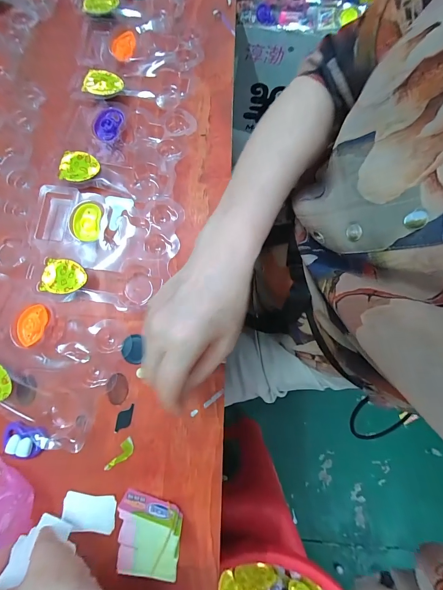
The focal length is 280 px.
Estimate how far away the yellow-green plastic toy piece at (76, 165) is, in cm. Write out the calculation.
Edges: (58, 167), (100, 167)
Actual size: about 5.2 cm
Apparent size = 100 - 58 = 42 px
Depth = focal length * actual size / apparent size = 280 * 5.2 / 42 = 34.7 cm
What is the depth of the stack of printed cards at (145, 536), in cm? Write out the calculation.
Edges: (149, 495), (149, 578)
Actual size: about 7.9 cm
Apparent size = 578 - 495 = 83 px
Depth = focal length * actual size / apparent size = 280 * 7.9 / 83 = 26.7 cm
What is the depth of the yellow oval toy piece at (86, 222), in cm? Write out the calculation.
Edges: (86, 201), (86, 242)
Actual size: about 4.9 cm
Apparent size = 242 - 201 = 41 px
Depth = focal length * actual size / apparent size = 280 * 4.9 / 41 = 33.5 cm
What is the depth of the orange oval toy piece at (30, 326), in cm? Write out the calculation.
Edges: (39, 303), (23, 347)
Actual size: about 5.3 cm
Apparent size = sqrt((39 - 23)^2 + (347 - 303)^2) = 47 px
Depth = focal length * actual size / apparent size = 280 * 5.3 / 47 = 31.6 cm
